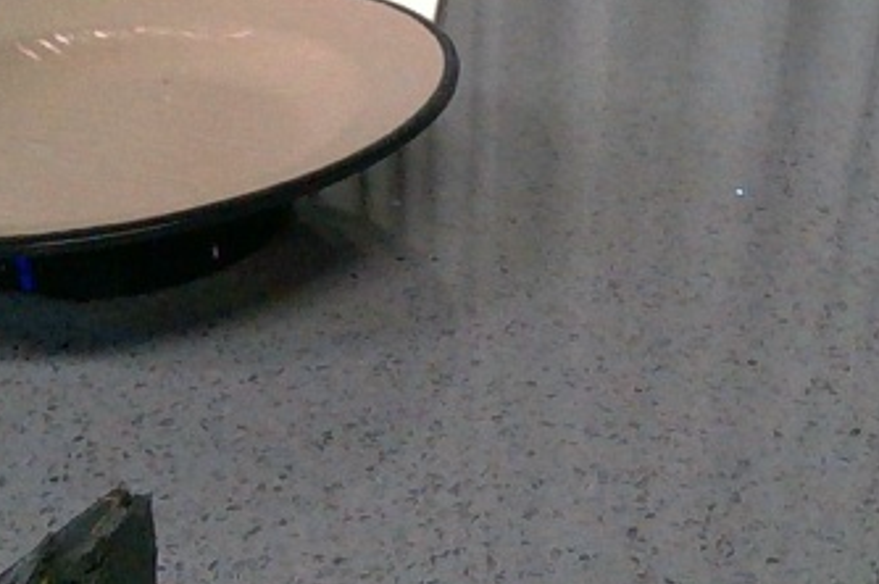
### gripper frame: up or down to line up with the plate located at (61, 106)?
down

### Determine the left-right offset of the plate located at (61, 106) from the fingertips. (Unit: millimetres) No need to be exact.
159 mm to the left

